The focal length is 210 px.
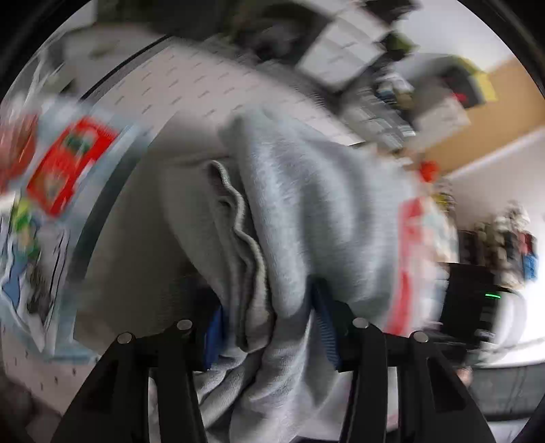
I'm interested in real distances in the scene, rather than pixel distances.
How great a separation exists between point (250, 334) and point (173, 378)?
4.5 centimetres

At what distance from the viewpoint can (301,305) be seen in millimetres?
96

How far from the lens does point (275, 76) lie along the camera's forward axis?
1.03 metres

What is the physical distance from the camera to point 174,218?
0.347ft

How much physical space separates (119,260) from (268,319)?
0.12 meters

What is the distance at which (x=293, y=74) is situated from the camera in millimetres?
1115

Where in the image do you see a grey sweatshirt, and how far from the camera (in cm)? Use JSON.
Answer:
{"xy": [306, 211], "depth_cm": 10.7}

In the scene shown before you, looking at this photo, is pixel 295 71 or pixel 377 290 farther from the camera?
pixel 295 71

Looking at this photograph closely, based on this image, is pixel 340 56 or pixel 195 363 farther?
pixel 340 56

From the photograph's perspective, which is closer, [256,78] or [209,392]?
[209,392]

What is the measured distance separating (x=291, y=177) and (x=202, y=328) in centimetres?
8.4

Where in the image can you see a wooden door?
(491,112)

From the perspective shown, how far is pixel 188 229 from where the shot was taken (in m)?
0.10

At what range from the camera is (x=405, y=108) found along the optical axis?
953 millimetres

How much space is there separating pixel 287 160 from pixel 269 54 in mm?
1520

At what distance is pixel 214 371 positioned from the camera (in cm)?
8.8

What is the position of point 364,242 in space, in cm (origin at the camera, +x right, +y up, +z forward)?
(5.1, -0.5, 10.8)

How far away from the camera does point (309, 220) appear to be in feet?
0.35

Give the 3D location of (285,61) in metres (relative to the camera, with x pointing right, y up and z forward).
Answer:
(0.098, 1.176, 1.104)
